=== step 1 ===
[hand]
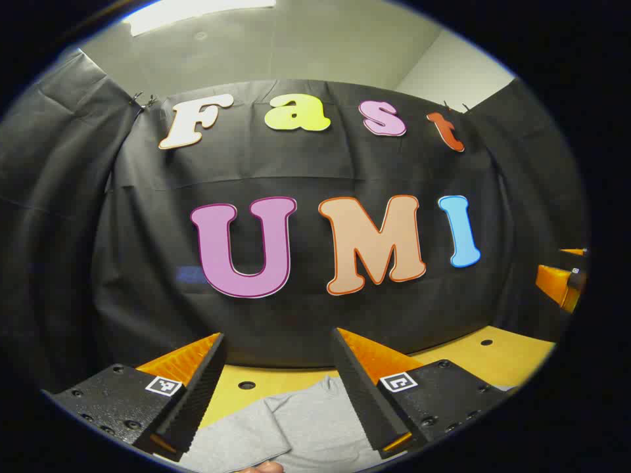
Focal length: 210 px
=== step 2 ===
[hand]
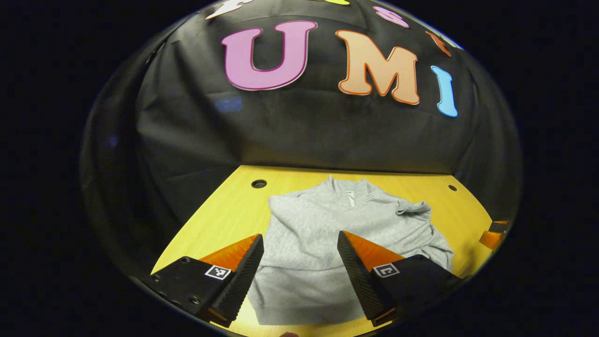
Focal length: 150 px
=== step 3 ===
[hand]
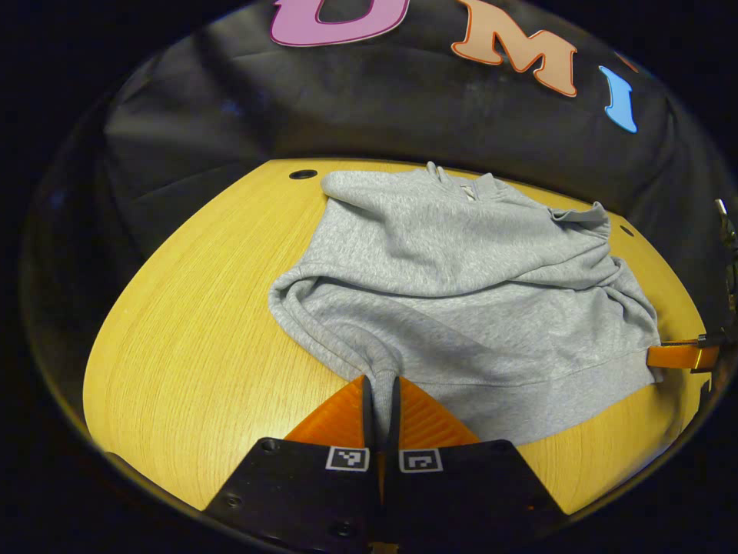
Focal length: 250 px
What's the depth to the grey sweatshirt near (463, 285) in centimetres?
19.9
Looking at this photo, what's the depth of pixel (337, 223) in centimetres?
26.3
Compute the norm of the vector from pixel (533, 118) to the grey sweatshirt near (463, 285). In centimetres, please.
51.8
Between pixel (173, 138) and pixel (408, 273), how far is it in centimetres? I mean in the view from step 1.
100.9
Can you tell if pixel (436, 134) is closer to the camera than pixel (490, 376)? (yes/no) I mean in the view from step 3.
no
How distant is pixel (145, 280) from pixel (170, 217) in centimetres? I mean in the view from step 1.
25.7
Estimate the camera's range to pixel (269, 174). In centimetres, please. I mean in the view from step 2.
55.9
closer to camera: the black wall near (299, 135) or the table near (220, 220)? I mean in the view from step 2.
table
